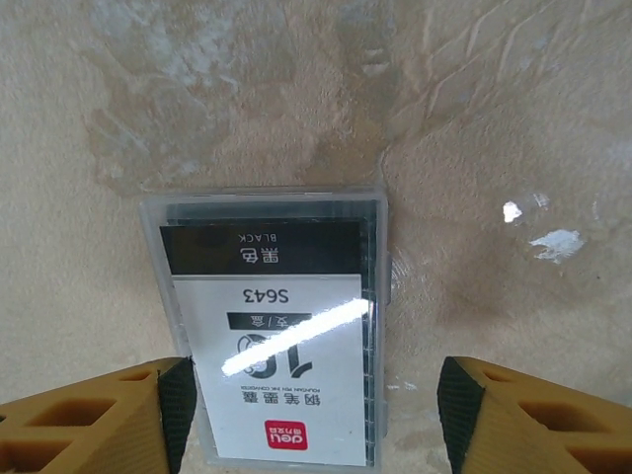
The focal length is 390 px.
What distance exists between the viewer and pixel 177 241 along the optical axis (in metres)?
0.088

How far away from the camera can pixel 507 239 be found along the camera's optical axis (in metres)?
0.091

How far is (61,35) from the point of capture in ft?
0.270

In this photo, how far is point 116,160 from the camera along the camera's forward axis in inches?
3.65

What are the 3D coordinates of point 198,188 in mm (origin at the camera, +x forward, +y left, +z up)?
(94, 28, 11)

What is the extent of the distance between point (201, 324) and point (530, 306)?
8.3 cm

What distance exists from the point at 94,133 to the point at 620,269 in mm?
128

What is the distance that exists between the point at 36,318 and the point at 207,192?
0.073 meters

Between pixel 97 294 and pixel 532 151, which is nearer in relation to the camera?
pixel 532 151

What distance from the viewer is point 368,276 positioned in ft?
0.285

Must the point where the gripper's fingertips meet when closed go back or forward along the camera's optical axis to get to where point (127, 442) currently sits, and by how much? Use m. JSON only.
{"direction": "back", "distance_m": 0.030}

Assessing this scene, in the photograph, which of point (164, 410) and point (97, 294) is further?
point (97, 294)

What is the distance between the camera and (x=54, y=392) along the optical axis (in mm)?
72

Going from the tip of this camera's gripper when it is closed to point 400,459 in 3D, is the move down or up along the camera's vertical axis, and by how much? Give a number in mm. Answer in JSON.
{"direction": "down", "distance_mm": 40}

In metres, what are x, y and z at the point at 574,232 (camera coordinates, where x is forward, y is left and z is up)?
(0.088, -0.060, 0.000)

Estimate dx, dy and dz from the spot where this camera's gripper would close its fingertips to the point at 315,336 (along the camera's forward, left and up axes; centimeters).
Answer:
(0.1, 0.0, 0.9)

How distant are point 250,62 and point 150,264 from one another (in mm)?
58

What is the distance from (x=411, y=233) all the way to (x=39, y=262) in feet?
0.334

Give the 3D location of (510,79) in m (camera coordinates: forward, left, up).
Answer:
(0.077, -0.039, 0.031)

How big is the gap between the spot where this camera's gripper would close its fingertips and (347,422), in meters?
0.023

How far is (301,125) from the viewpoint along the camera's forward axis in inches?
3.34

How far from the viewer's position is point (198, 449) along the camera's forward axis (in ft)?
0.443

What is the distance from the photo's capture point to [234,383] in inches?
4.13

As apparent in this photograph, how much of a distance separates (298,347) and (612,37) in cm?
9.1

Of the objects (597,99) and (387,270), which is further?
(387,270)
